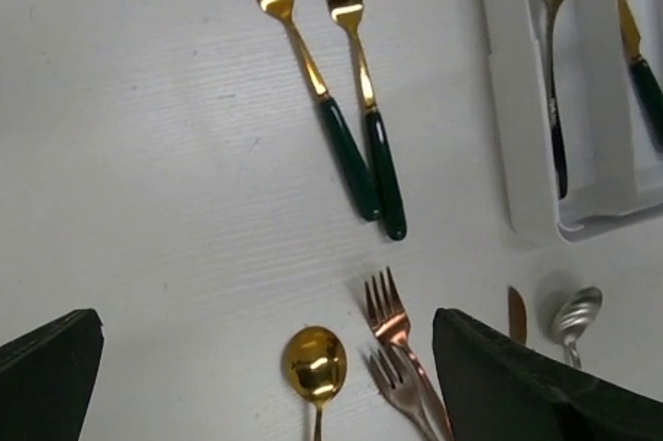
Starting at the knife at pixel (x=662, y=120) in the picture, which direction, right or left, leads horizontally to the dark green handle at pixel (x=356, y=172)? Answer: left
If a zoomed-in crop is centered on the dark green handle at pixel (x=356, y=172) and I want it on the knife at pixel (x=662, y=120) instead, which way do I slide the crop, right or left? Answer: right
